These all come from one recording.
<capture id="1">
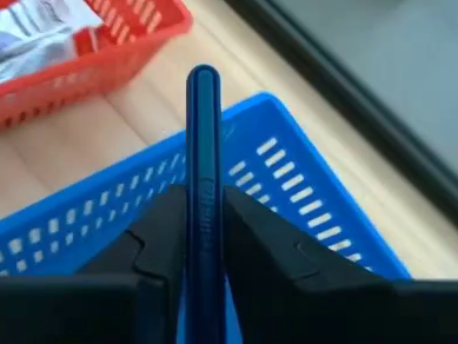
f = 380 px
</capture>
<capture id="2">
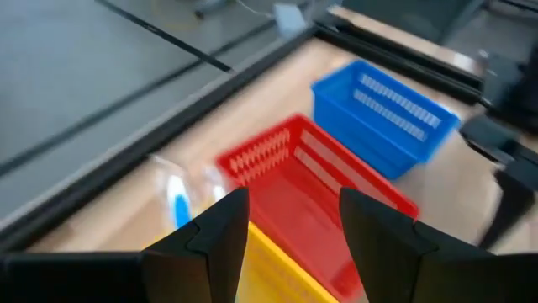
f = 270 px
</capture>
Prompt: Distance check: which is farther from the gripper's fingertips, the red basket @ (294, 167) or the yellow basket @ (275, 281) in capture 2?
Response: the red basket

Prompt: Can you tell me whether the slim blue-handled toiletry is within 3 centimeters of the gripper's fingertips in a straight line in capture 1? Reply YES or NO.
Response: YES

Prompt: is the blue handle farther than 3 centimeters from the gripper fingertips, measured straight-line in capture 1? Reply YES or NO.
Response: NO

